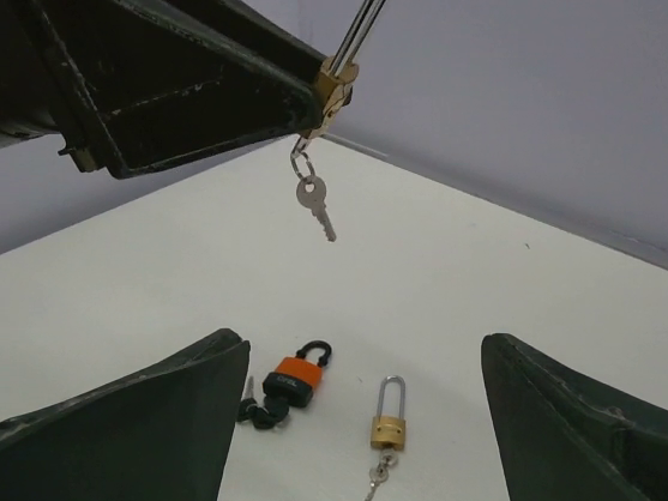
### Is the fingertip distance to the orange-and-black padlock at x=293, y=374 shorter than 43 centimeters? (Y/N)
Y

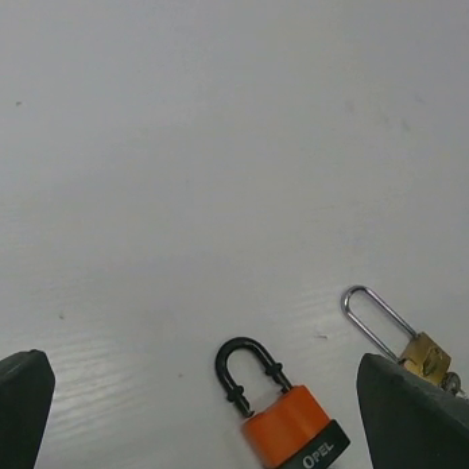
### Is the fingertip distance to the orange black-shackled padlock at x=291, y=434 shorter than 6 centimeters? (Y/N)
N

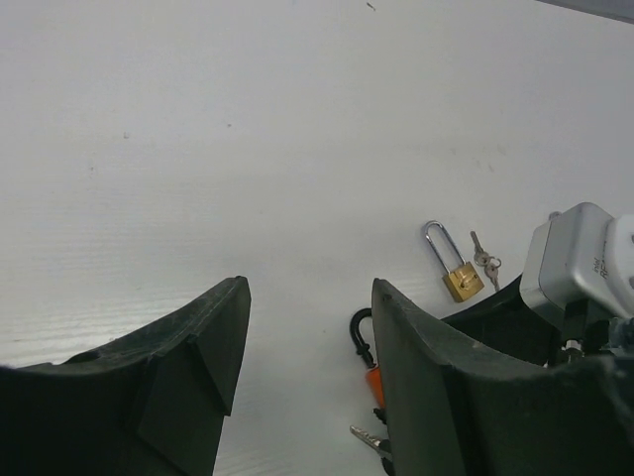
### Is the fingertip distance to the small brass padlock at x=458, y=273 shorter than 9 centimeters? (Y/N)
N

